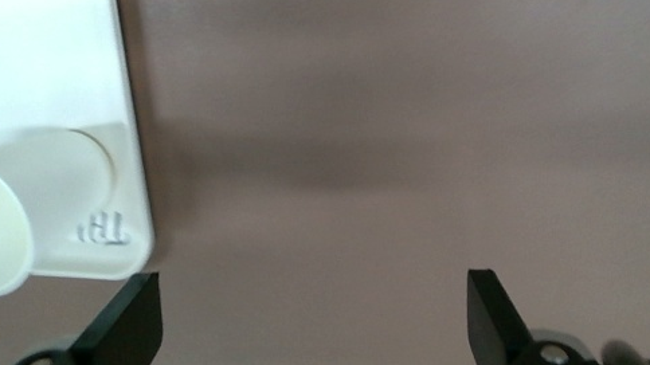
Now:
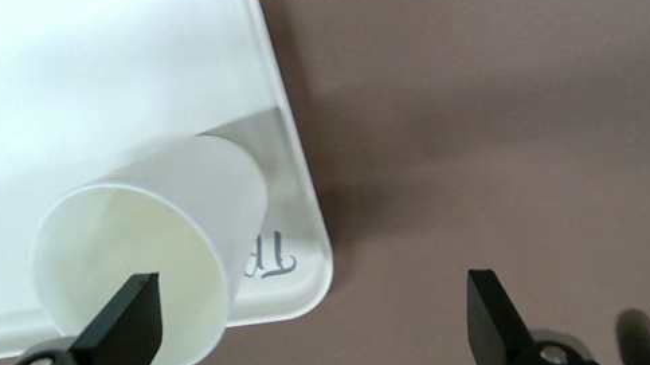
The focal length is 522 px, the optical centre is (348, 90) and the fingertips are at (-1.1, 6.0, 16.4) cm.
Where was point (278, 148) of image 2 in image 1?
[124, 152]
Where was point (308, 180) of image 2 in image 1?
[142, 181]
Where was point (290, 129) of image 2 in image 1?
[134, 142]
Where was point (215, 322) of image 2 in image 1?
[17, 268]
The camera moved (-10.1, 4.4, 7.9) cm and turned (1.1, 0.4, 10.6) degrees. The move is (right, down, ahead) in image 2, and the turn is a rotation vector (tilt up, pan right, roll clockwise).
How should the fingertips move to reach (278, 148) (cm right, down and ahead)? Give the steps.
In image 1: (124, 152)
Lens distortion: small
Without the rotation = (124, 152) rotated by (-1.1, -0.4, -10.6) degrees = (135, 203)
Disparity in x = 135 - 278 = -143 px
Pixels from centre = 135 - 348 = -213 px
Depth = (focal length × move right - pixels from centre × move ahead) / disparity = (522 × (-10.1) - (-213) × 7.9) / (-143) = (-5272.2 - (-1682.7)) / (-143) = -3589.5 / (-143) = 25.1 cm
Right of the camera = (x - centre x) × depth / focal length = (278 - 348) × 25.1 / 522 = -3.4 cm
Down from the camera = (y - centre y) × depth / focal length = (148 - 90) × 25.1 / 522 = 2.8 cm
Offset = (right, down, depth) - fingertips = (-3.4, 2.8, 25.1) - (-1.1, 6.0, 16.4) = (-2.3, -3.2, 8.7) cm
Is that point where the fingertips would close? no
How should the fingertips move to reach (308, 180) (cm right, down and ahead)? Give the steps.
In image 1: (142, 181)
Lens distortion: small
Without the rotation = (142, 181) rotated by (-1.1, -0.4, -10.6) degrees = (158, 229)
Disparity in x = 158 - 308 = -150 px
Pixels from centre = 158 - 348 = -190 px
Depth = (focal length × move right - pixels from centre × move ahead) / disparity = (522 × (-10.1) - (-190) × 7.9) / (-150) = (-5272.2 - (-1501)) / (-150) = -3771.2 / (-150) = 25.1 cm
Right of the camera = (x - centre x) × depth / focal length = (308 - 348) × 25.1 / 522 = -1.9 cm
Down from the camera = (y - centre y) × depth / focal length = (180 - 90) × 25.1 / 522 = 4.3 cm
Offset = (right, down, depth) - fingertips = (-1.9, 4.3, 25.1) - (-1.1, 6.0, 16.4) = (-0.8, -1.7, 8.7) cm
Is that point where the fingertips would close? no
